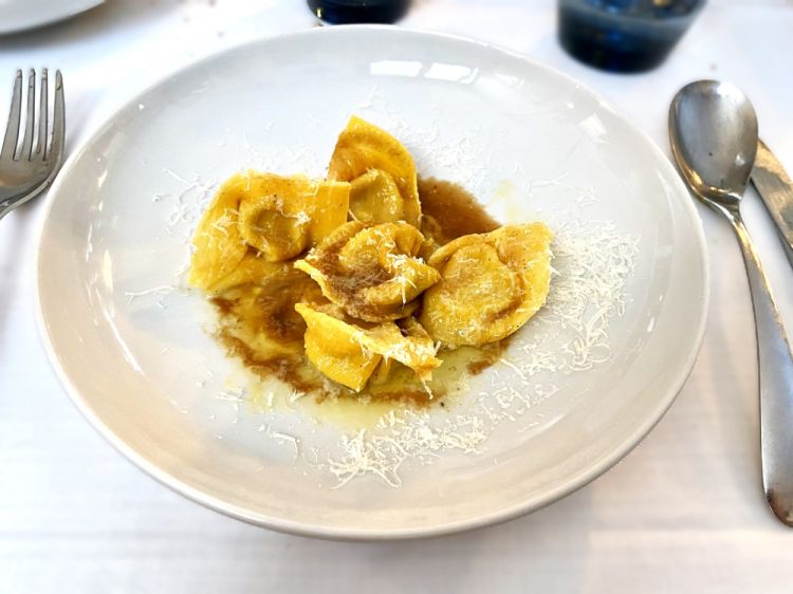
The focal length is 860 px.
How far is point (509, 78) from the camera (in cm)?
39.7
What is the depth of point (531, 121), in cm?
38.9
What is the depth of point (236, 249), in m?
0.348
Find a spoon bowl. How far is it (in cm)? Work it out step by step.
Location: (714, 140)
Edge pixels: (704, 80), (724, 204)
Size in pixels = √((724 − 704)² + (204 − 80)²) = 126 px
Physical size ≈ 5.8 cm
Distance = focal length × physical size / size in pixels = 860 × 5.8 / 126 = 39.6 cm
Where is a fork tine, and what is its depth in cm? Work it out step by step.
Location: (57, 121)
Edge pixels: (56, 159), (59, 71)
Size in pixels = √((59 − 56)² + (159 − 71)²) = 88 px
Physical size ≈ 4.0 cm
Distance = focal length × physical size / size in pixels = 860 × 4.0 / 88 = 39.1 cm
